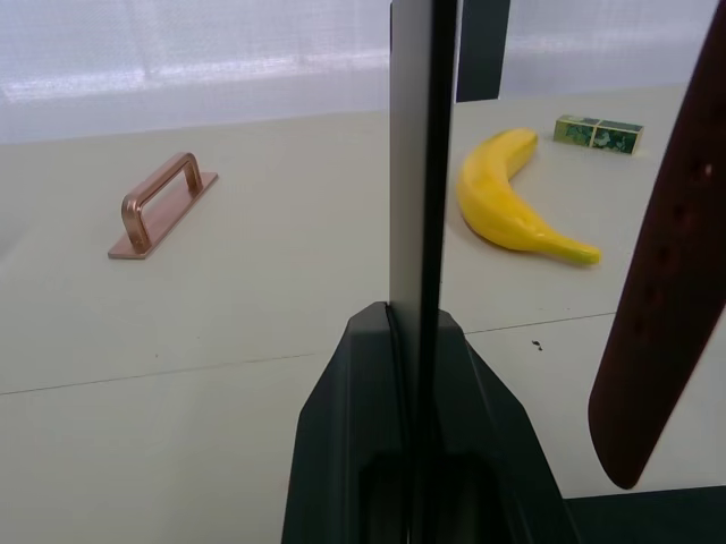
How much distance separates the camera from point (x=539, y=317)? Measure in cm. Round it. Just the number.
23
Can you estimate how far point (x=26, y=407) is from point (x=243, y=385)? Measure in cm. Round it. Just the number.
10
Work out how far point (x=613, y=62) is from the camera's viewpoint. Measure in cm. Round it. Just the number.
68
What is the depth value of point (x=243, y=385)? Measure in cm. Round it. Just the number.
21
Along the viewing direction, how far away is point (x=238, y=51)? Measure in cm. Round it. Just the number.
61
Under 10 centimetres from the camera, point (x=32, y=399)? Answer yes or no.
No
